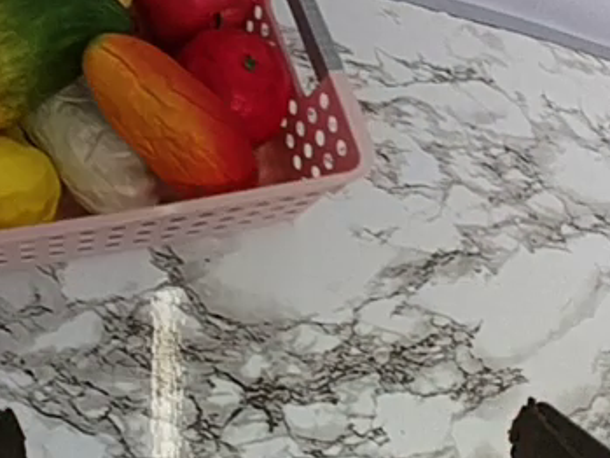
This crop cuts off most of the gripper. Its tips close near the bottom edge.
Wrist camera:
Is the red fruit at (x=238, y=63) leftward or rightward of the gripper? Left for the red fruit at (x=238, y=63).
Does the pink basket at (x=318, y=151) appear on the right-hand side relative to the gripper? yes
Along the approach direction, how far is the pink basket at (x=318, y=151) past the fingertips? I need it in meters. Looks like 0.241 m.
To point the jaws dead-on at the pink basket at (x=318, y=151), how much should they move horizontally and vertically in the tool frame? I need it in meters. Go 0.030 m right and 0.055 m down.
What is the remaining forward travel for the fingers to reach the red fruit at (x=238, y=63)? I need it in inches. Roughly 9.7 in ahead of the tips.
